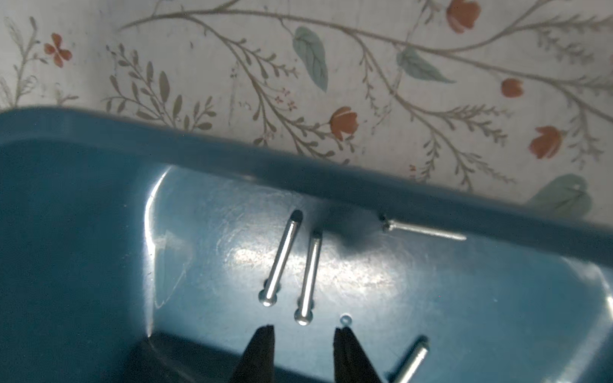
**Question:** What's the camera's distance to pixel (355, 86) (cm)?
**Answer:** 10.2

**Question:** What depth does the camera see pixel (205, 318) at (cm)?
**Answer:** 13.7

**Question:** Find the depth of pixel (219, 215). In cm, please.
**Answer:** 12.2

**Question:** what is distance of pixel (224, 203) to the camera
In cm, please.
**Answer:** 12.0

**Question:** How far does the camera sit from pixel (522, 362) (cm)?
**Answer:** 12.0

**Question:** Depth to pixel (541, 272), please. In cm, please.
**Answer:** 10.8

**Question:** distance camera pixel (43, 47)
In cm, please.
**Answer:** 11.4

